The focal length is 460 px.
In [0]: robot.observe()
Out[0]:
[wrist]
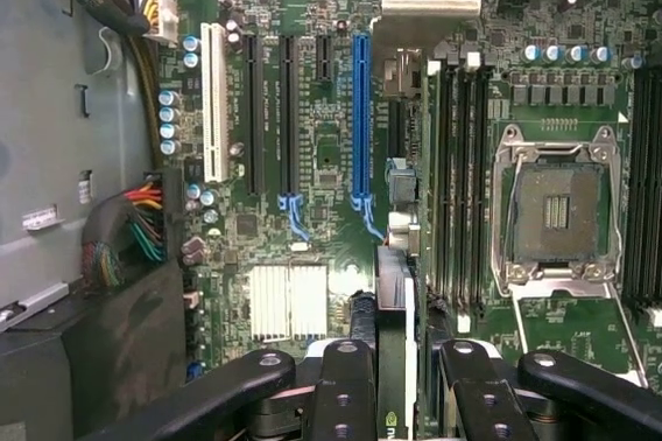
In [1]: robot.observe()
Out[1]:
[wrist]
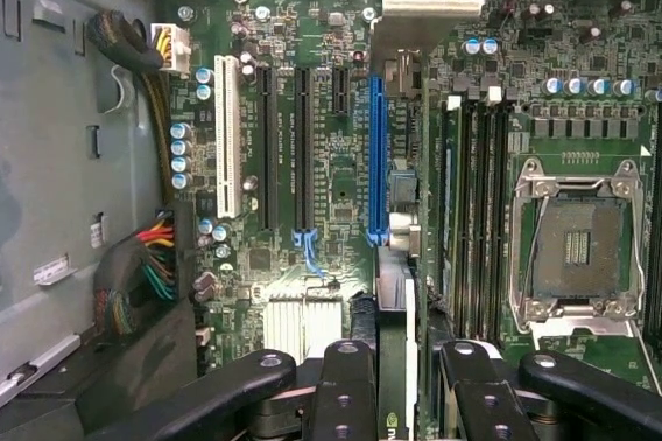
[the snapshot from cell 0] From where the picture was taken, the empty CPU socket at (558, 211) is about 27.1 cm away.
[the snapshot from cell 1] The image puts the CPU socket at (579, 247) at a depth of 26.4 cm.
